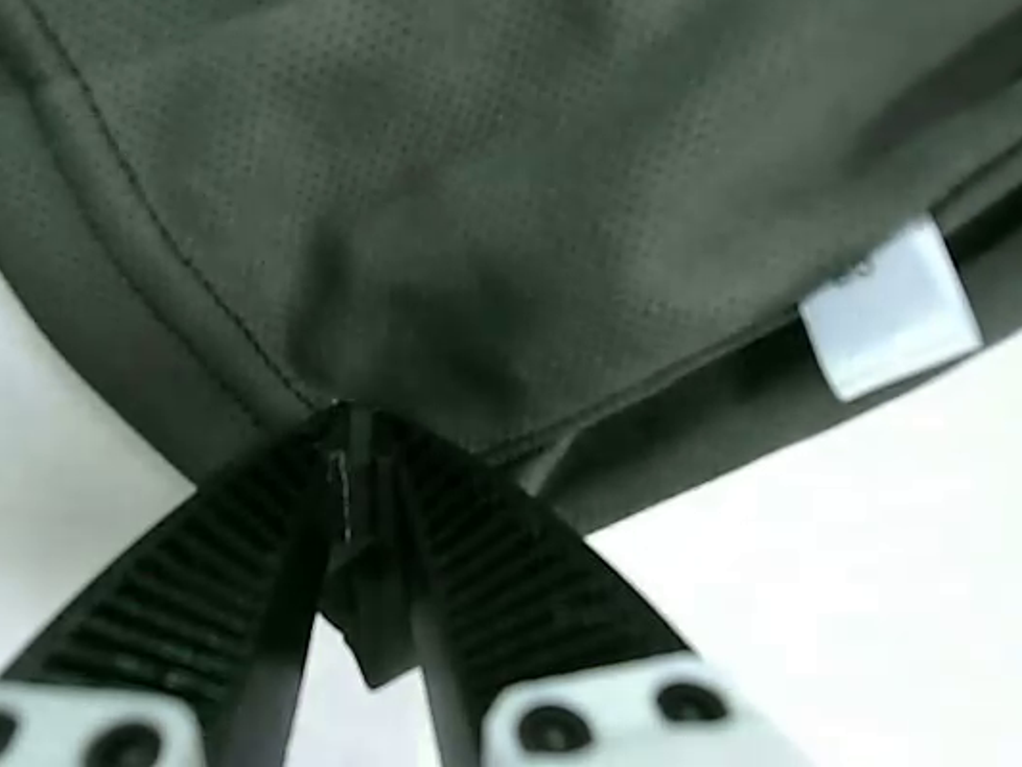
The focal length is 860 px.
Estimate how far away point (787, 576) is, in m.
0.127
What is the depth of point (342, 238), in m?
0.112
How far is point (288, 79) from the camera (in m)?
0.105
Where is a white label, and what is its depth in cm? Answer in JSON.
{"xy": [888, 309], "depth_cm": 11.0}
